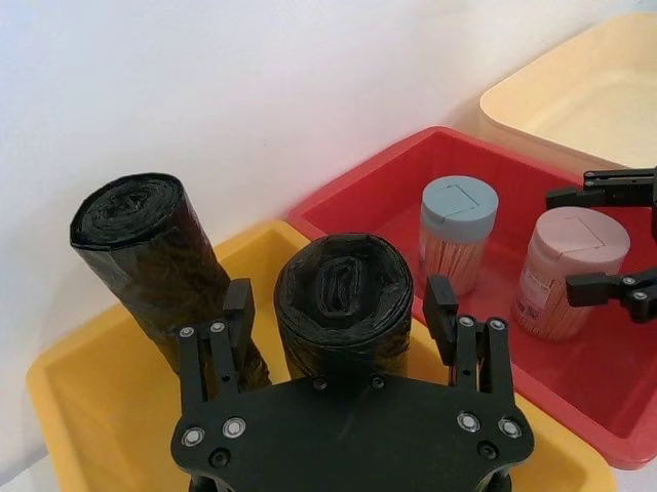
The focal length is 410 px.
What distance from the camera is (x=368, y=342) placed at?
0.113 m

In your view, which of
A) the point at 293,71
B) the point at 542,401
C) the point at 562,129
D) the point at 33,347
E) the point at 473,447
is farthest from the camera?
the point at 562,129

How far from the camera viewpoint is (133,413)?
0.257 metres

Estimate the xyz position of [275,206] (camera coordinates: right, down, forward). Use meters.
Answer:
(-0.041, -0.025, 0.306)

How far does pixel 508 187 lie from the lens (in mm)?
323

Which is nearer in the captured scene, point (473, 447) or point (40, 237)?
point (473, 447)

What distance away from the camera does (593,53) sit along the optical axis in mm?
501

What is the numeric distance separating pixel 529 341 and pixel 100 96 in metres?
0.292

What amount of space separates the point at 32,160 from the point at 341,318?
16.9 centimetres

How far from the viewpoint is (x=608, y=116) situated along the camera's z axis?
0.476 meters

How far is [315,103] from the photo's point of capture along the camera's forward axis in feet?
0.947

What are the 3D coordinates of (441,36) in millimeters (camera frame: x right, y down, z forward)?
(94, -171, 337)

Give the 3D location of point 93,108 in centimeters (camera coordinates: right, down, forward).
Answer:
(-11.5, -6.4, 19.5)

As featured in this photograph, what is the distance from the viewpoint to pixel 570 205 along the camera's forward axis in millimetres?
254

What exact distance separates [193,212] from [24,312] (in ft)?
0.401

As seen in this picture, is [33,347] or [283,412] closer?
[283,412]

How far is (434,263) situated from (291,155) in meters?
0.130

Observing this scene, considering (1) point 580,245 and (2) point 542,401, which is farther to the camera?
(1) point 580,245

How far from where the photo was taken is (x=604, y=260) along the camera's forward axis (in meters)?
0.218

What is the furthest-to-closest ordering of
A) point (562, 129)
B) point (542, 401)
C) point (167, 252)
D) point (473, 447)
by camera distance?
point (562, 129) → point (542, 401) → point (167, 252) → point (473, 447)

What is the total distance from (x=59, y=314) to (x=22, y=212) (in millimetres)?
65

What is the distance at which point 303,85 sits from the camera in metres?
0.274

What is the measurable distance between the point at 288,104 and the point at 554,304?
214mm
